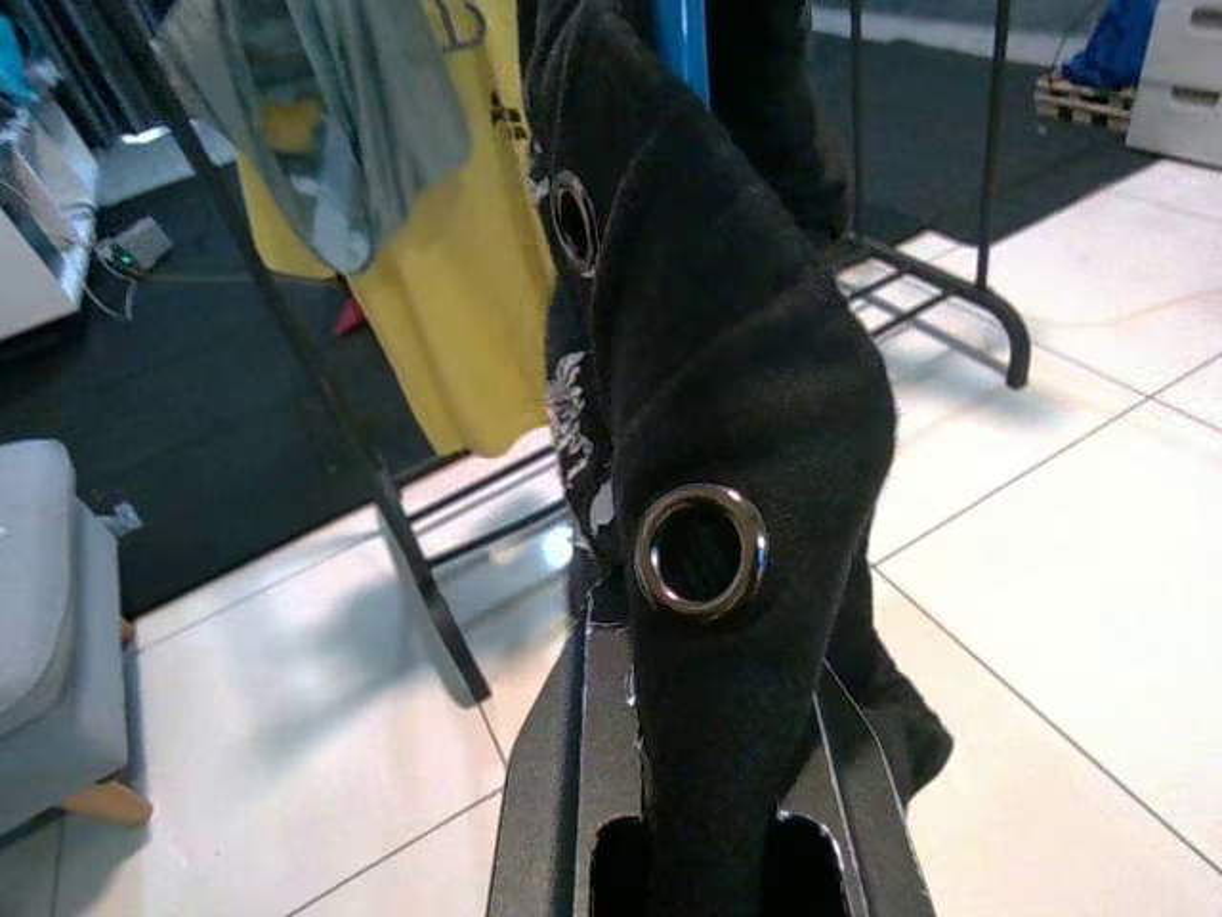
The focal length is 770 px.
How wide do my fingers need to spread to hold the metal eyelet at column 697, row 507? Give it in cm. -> Measured across, the metal eyelet at column 697, row 507 comes to 1.1 cm.
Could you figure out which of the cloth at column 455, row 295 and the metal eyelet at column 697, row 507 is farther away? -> In terms of distance to the camera, between the cloth at column 455, row 295 and the metal eyelet at column 697, row 507 the larger belongs to the cloth.
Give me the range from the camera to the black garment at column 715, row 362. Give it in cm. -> From the lens, the black garment at column 715, row 362 is about 6.6 cm away.
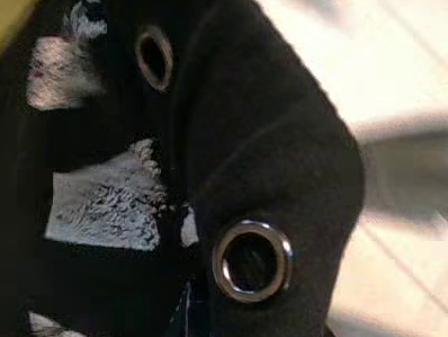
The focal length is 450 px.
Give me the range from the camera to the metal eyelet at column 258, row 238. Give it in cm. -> From the lens, the metal eyelet at column 258, row 238 is about 6.8 cm away.
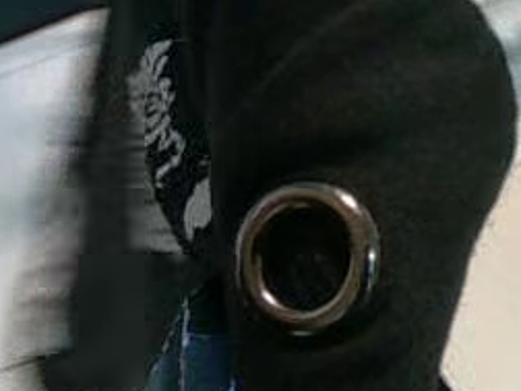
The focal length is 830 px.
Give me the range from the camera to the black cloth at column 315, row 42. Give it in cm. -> From the lens, the black cloth at column 315, row 42 is about 6.8 cm away.
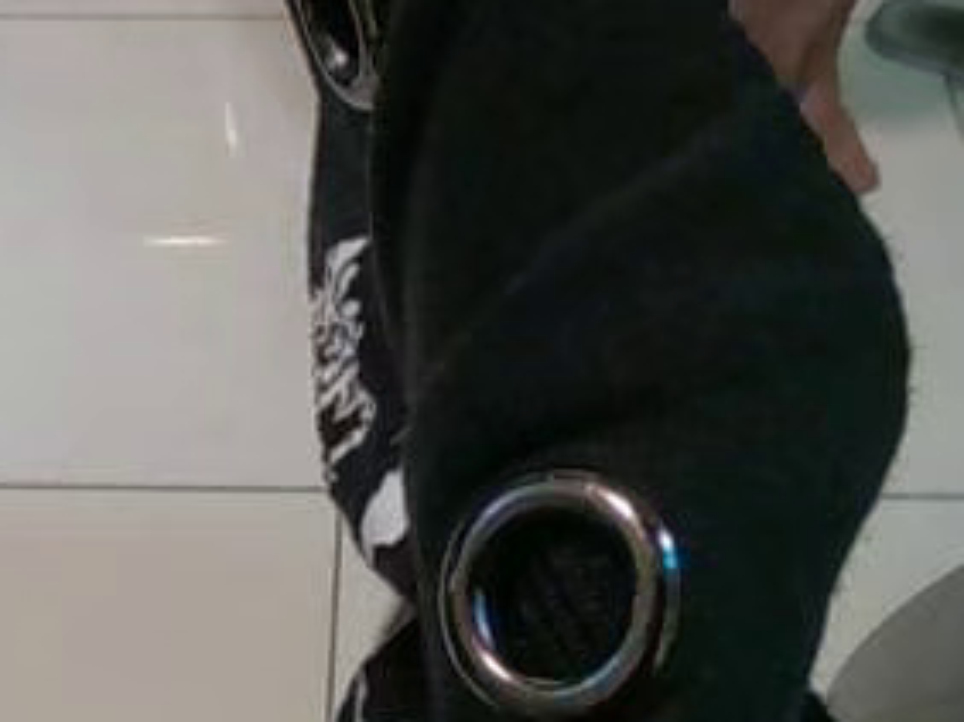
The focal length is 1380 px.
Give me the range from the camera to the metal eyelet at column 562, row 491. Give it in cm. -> From the lens, the metal eyelet at column 562, row 491 is about 6.6 cm away.
